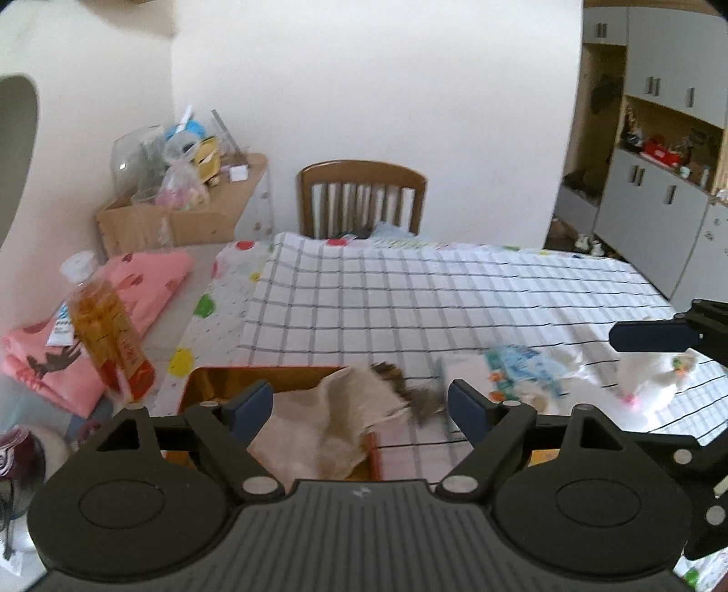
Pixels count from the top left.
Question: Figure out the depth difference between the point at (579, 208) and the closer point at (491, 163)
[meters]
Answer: about 1.276 m

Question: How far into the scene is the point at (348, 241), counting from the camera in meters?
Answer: about 0.691 m

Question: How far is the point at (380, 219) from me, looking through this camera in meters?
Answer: about 1.265 m

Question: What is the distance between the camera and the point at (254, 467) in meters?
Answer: about 0.064 m

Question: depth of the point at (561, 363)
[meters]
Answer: about 0.432 m

